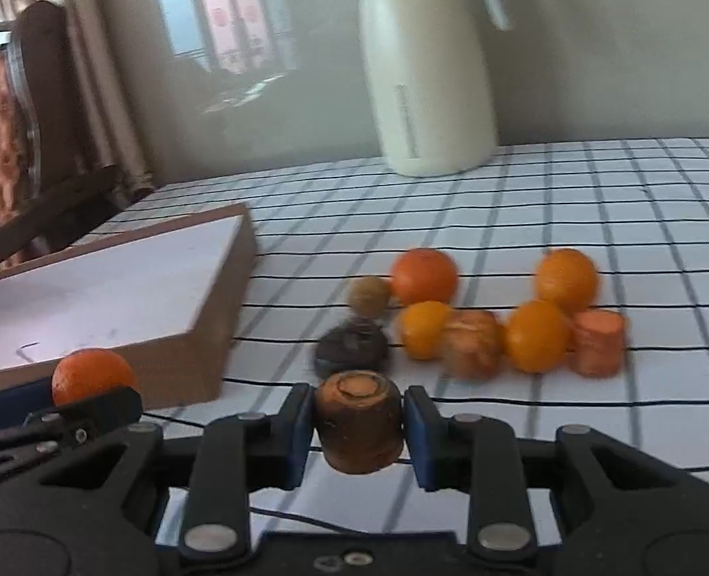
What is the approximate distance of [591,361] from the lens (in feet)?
0.706

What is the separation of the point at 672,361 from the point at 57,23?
96.0 centimetres

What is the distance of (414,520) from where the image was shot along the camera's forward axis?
0.584ft

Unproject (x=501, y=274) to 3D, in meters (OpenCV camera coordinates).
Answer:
(0.098, -0.009, 0.324)

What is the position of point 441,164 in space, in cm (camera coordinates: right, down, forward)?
(9.2, -13.1, 51.4)

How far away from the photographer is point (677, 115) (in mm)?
499

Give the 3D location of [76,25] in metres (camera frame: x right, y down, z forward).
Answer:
(-0.491, -0.459, 0.689)

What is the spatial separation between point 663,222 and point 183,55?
2.354ft

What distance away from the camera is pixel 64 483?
70 mm

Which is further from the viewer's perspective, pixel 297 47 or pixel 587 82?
pixel 297 47

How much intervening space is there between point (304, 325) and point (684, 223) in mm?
296

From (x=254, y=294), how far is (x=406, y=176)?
253 mm

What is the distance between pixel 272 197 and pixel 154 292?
22.1 centimetres

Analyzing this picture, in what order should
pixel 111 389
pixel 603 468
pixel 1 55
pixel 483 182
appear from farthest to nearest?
pixel 1 55 > pixel 483 182 > pixel 111 389 > pixel 603 468

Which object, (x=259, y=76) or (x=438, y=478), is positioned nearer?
(x=438, y=478)

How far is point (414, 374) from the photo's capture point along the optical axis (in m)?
0.257

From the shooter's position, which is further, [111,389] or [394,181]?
[394,181]

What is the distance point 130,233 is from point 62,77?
1.653 ft

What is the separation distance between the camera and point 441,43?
1.512ft

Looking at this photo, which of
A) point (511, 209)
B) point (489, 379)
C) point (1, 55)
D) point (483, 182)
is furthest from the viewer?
point (1, 55)

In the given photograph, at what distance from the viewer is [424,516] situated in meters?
0.179

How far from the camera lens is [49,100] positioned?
0.686 m

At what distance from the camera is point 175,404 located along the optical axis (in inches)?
10.76
